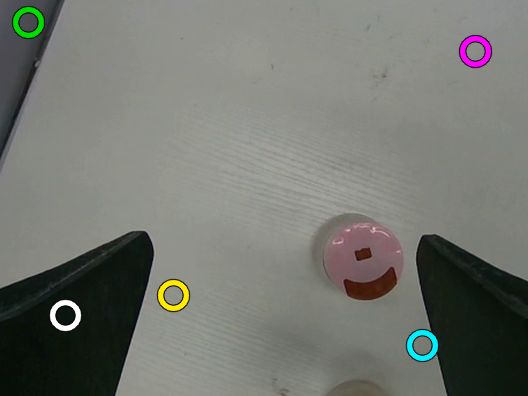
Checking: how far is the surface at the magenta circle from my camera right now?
36.8 cm.
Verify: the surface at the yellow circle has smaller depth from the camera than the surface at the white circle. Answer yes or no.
No.
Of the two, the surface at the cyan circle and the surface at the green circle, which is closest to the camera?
The surface at the cyan circle.
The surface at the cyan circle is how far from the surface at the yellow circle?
20.7 cm.
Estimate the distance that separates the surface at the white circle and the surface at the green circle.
41.3 cm.
